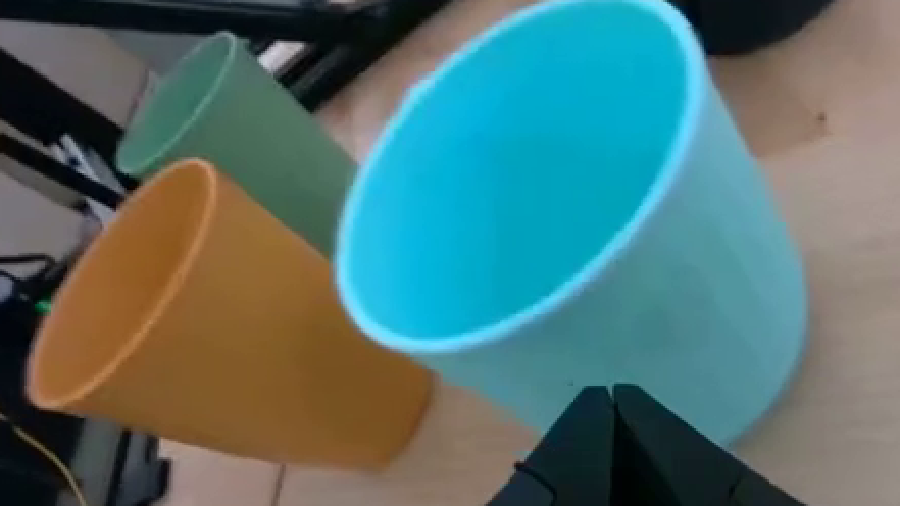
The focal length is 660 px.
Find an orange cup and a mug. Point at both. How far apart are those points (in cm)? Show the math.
Orange cup: at (198, 347), depth ~ 16.8 cm
Mug: at (507, 203), depth ~ 18.4 cm
Difference in the image plane ~ 8.7 cm
Depth difference = 18.4 - 16.8 = 1.6 cm
Distance = sqrt(difference in the image plane**2 + depth difference**2) = sqrt(8.7**2 + 1.6**2) = 8.8 cm
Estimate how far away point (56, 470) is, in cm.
216.9
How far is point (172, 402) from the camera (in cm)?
17.2
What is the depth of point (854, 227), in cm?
18.2
